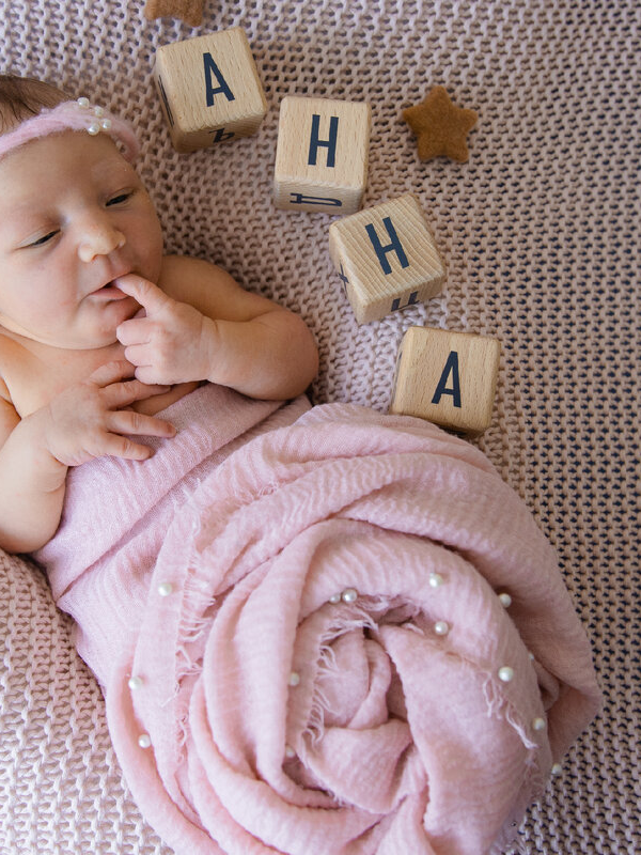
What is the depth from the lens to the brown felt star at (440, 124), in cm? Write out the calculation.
Edges: (439, 85), (439, 156)
True span across the line of sight: about 3.3 cm
Apparent span = 156 - 85 = 71 px
Focal length: about 1370 px
Distance from the camera = focal length * true span / apparent span = 1370 * 3.3 / 71 = 63.7 cm
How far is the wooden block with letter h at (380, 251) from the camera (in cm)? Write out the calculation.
Edges: (366, 208), (407, 306)
True span across the line of sight: about 4.6 cm
Apparent span = sqrt((407 - 366)^2 + (306 - 208)^2) = 106 px
Distance from the camera = focal length * true span / apparent span = 1370 * 4.6 / 106 = 59.5 cm
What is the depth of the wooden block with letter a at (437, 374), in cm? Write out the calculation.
Edges: (396, 370), (497, 388)
True span across the line of sight: about 4.4 cm
Apparent span = sqrt((497 - 396)^2 + (388 - 370)^2) = 103 px
Distance from the camera = focal length * true span / apparent span = 1370 * 4.4 / 103 = 58.5 cm
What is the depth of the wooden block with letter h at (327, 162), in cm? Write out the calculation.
Edges: (321, 98), (321, 212)
True span across the line of sight: about 5.0 cm
Apparent span = 212 - 98 = 114 px
Distance from the camera = focal length * true span / apparent span = 1370 * 5.0 / 114 = 60.1 cm
